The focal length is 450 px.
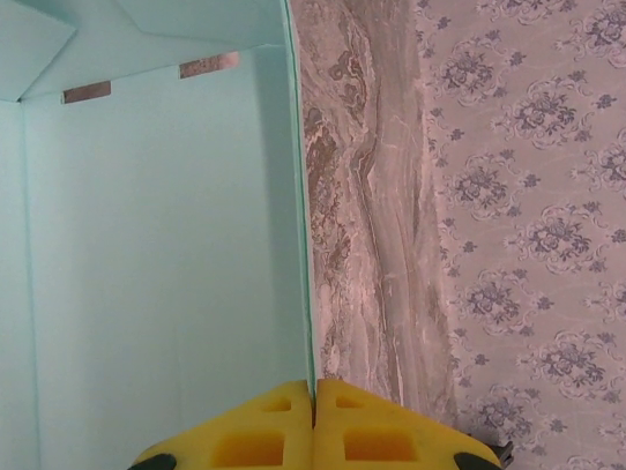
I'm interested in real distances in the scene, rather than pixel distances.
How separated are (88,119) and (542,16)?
0.41 meters

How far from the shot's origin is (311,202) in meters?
0.28

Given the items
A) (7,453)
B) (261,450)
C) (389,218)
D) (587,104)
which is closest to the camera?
(261,450)

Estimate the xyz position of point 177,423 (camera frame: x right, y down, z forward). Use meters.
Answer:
(-0.046, 0.064, 0.152)

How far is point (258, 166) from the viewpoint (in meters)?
0.15

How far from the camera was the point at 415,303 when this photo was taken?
0.39 metres

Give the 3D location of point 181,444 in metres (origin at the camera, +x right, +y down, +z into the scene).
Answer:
(-0.020, 0.031, 0.067)

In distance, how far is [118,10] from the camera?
12.2 cm

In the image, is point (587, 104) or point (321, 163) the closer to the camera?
point (321, 163)

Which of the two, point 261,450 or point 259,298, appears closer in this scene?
point 261,450

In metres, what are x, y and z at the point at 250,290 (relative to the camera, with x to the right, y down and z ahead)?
(-0.021, 0.018, 0.148)

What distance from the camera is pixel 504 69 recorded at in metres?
0.43

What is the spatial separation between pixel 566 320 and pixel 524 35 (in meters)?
0.27

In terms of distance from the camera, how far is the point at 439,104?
0.47 metres

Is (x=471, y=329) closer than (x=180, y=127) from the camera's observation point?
No

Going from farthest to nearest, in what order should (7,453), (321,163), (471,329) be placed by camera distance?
(471,329) > (321,163) > (7,453)

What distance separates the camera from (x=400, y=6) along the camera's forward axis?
16.27 inches

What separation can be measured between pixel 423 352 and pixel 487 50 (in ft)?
0.97

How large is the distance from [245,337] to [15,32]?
4.42 inches

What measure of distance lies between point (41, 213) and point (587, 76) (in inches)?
16.86

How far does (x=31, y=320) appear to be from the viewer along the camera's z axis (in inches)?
6.07

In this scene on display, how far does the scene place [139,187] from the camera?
15.4 cm

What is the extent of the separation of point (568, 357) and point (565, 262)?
8.7 centimetres
